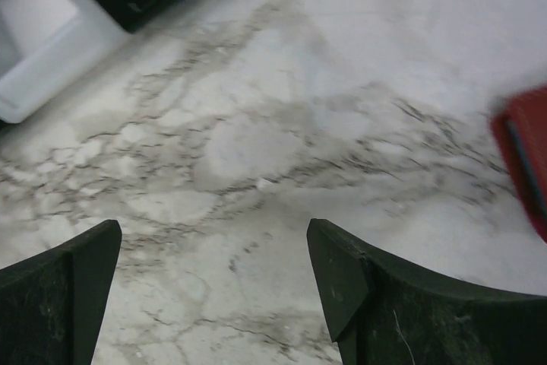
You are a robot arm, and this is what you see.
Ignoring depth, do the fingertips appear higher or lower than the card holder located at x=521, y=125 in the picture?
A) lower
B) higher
A
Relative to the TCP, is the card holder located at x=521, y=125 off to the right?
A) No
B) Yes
B
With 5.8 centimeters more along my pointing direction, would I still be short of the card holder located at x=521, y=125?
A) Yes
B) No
B
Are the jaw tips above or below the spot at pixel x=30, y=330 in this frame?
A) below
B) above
B
